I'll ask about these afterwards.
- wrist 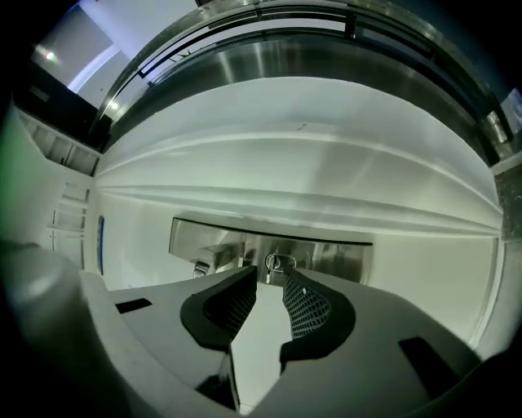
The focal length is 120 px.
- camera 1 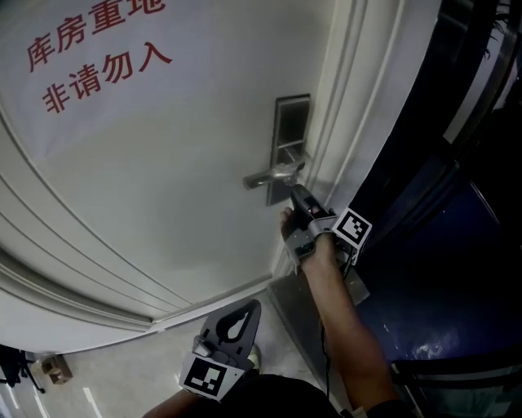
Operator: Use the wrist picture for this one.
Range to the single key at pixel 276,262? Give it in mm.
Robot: Approx. 150mm
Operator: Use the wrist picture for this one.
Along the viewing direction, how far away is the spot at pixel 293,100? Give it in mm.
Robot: Approx. 167mm
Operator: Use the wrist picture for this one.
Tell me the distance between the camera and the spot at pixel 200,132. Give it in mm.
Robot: Approx. 159mm
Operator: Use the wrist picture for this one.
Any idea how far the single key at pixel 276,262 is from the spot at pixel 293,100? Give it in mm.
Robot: Approx. 256mm
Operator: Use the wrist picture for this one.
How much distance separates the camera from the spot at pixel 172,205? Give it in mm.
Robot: Approx. 200mm
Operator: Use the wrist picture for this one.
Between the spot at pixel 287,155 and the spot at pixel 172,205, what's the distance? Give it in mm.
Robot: Approx. 215mm
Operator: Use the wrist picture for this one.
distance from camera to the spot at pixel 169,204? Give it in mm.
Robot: Approx. 186mm
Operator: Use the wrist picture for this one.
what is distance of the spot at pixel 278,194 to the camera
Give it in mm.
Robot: Approx. 138mm
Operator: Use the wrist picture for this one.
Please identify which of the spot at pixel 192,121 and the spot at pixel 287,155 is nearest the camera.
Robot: The spot at pixel 287,155
